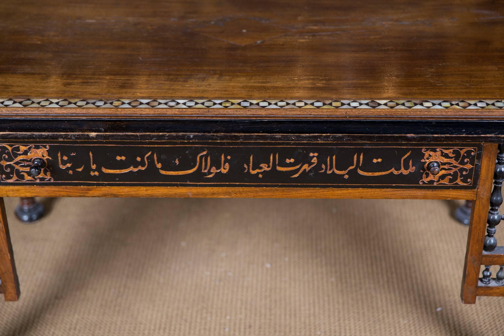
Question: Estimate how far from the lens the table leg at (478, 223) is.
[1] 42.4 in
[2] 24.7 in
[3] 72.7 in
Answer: 3

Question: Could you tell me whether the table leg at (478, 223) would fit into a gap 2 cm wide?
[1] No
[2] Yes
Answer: 1

